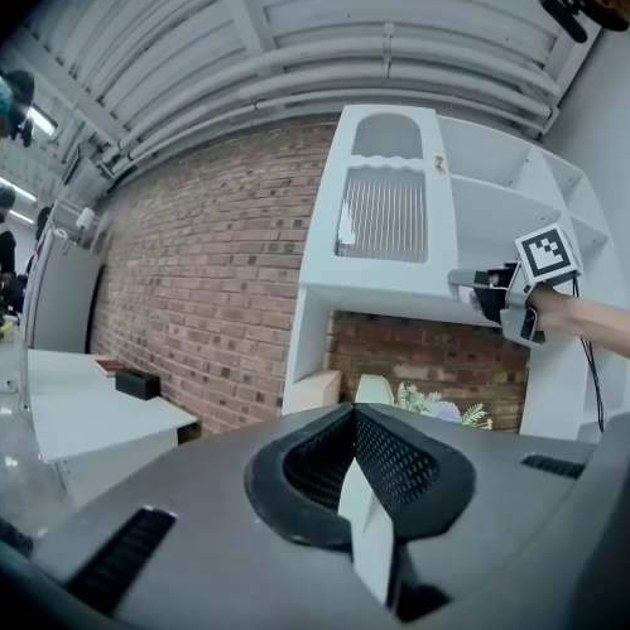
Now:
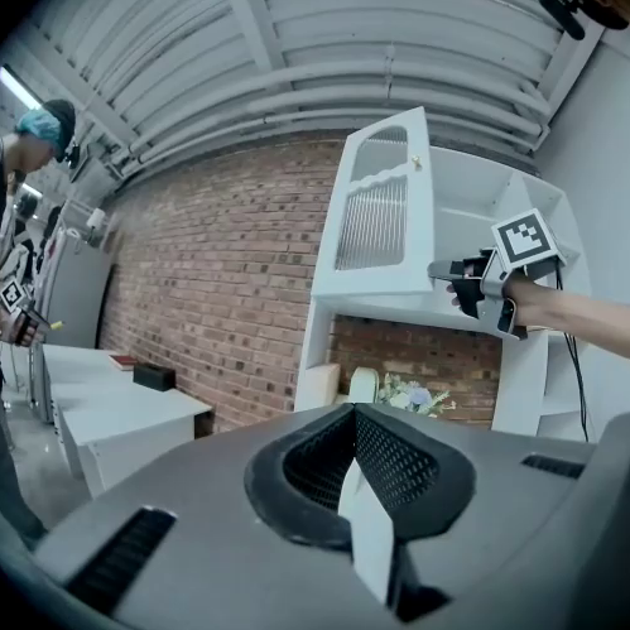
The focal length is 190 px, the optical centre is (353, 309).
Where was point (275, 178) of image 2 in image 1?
[266, 163]
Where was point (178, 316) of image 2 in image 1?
[162, 317]
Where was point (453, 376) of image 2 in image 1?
[475, 381]
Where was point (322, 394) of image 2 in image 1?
hidden
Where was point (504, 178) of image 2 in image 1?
[521, 155]
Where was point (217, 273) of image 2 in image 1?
[202, 267]
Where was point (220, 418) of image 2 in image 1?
[207, 430]
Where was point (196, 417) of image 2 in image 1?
[179, 430]
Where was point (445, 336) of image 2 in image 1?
[464, 334]
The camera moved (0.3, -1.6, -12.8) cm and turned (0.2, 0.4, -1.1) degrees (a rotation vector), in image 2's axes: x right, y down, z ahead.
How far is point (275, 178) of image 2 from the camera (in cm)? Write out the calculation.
Match in image 1: (266, 163)
Lens distortion: too large to triangulate
Estimated depth ≈ 97.1 cm
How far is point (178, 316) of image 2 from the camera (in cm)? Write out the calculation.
Match in image 1: (162, 317)
Lens distortion: too large to triangulate
Estimated depth ≈ 85.9 cm
